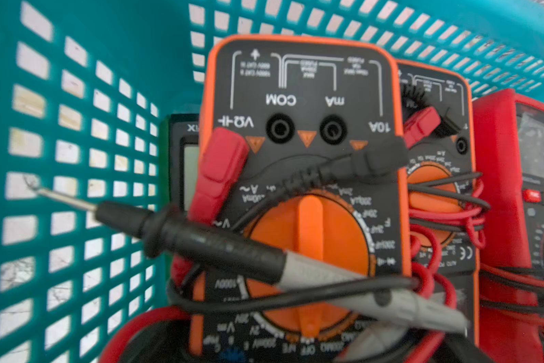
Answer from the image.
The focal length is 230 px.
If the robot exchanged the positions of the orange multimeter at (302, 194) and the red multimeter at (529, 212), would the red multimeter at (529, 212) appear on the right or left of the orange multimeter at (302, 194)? Left
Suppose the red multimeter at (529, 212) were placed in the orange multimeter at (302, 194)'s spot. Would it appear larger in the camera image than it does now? Yes
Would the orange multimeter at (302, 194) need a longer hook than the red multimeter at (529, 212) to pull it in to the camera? No
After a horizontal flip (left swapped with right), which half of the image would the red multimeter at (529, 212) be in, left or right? Left
